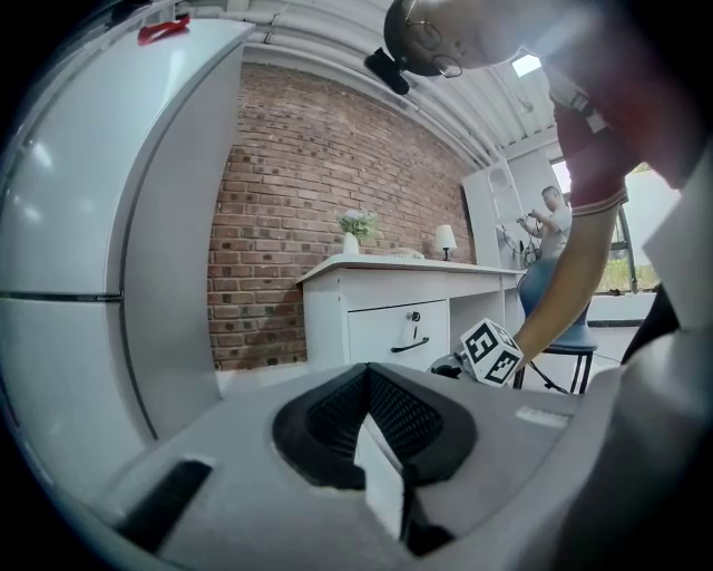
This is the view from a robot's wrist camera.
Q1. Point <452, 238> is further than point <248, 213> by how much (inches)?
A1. Approximately 16.2 in.

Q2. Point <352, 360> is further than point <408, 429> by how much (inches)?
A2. Approximately 9.4 in.

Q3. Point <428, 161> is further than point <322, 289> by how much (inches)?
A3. Approximately 38.5 in.

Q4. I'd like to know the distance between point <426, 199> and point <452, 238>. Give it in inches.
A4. About 18.1 in.

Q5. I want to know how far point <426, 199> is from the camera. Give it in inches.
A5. I'd say 51.0 in.

